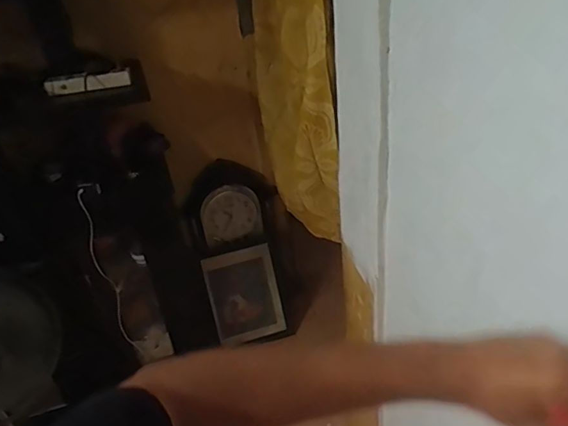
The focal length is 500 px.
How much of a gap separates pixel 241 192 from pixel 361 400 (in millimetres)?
1641

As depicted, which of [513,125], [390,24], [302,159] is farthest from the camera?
[302,159]

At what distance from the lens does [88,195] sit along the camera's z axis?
1479 mm

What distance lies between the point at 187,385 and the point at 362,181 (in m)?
0.643

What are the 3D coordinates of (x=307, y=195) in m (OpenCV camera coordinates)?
(0.070, -0.054, 1.511)

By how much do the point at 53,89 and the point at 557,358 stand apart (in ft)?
4.418

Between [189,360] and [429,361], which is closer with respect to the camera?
[429,361]

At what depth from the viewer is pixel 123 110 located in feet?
4.806

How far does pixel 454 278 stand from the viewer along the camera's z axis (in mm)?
743

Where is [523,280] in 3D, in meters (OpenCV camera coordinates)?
(0.298, 0.084, 0.610)

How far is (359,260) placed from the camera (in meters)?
1.075

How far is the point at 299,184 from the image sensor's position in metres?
1.488

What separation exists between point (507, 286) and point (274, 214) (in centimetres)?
149.7

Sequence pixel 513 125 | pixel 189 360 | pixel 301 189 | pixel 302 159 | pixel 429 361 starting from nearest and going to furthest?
pixel 429 361
pixel 189 360
pixel 513 125
pixel 302 159
pixel 301 189

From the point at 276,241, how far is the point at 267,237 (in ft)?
0.148

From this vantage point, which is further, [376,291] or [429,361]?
[376,291]

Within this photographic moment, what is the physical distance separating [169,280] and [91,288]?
17.09 inches

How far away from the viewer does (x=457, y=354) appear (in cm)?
37.9

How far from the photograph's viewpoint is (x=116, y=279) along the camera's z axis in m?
1.736

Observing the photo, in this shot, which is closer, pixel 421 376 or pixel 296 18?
pixel 421 376

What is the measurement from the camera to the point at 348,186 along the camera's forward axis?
106.3 centimetres

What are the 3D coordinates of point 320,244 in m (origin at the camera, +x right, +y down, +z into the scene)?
(0.160, 0.138, 2.179)

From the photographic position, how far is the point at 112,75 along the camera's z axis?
1375 millimetres
